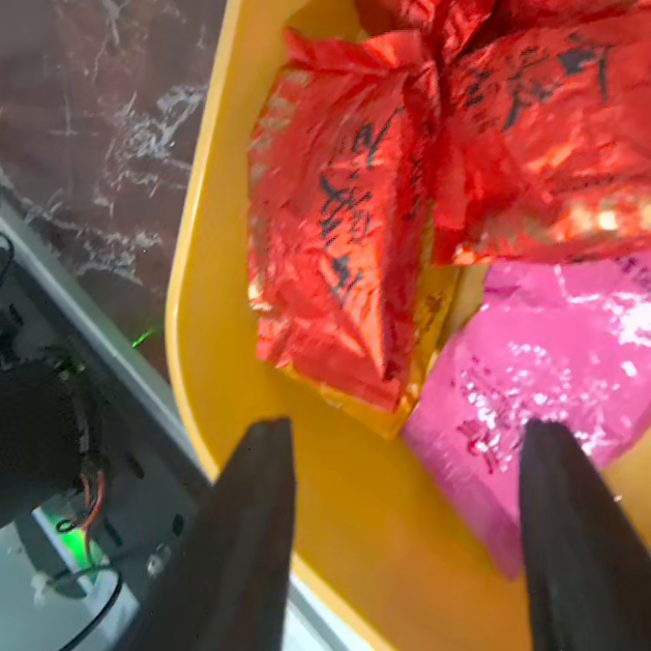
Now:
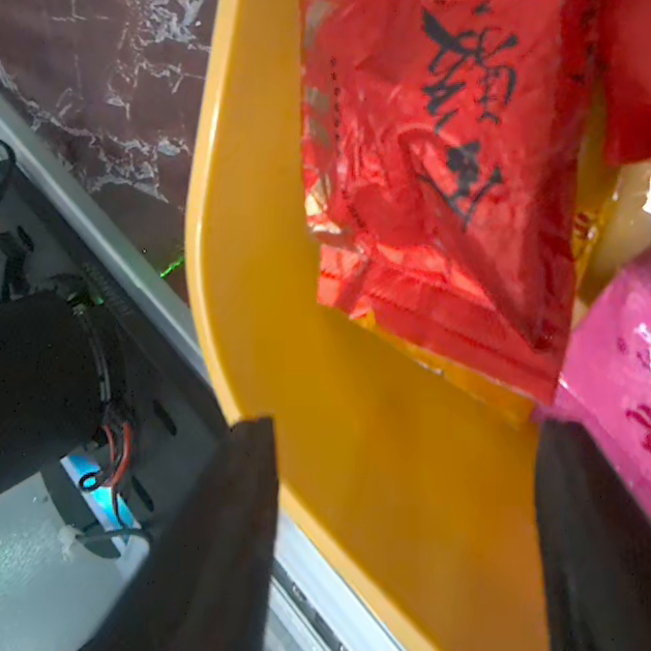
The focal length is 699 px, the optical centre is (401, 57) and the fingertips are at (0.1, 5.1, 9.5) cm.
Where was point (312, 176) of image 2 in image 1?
[253, 272]
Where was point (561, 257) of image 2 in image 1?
[404, 323]
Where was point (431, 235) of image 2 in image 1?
[327, 311]
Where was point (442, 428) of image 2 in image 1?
[342, 446]
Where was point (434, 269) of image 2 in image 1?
[329, 333]
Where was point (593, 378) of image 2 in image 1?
[438, 406]
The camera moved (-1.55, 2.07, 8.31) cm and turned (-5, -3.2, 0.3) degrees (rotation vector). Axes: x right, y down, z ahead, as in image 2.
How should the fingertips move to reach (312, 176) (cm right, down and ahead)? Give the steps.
Match in image 1: (253, 272)
Lens distortion: small, but non-square pixels can throw off triangulation
Depth by eye ~ 13.8 cm
Right of the camera ~ -1.8 cm
Down from the camera ~ 2.2 cm
Offset = (right, down, depth) - fingertips = (-1.8, 2.2, 13.8) - (0.1, 5.1, 9.5) = (-1.9, -2.9, 4.3) cm
Would the fingertips close on that exact spot? no
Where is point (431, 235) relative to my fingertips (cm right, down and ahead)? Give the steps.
Match in image 1: (327, 311)
Lens distortion: small
Without the rotation = (327, 311) rotated by (5, 3.2, -0.3) degrees = (369, 243)
Disparity in x = 369 - 431 = -62 px
Pixels from centre = 369 - 401 = -32 px
Depth = (focal length * move right - pixels from centre * move ahead) / disparity = (699 * (-1.55) - (-32) * 8.31) / (-62) = (-1083.45 - (-265.92)) / (-62) = -817.53 / (-62) = 13.2 cm
Right of the camera ~ 0.6 cm
Down from the camera ~ 3.1 cm
Offset = (right, down, depth) - fingertips = (0.6, 3.1, 13.2) - (0.1, 5.1, 9.5) = (0.5, -2.0, 3.7) cm
Would the fingertips close on that exact spot? no
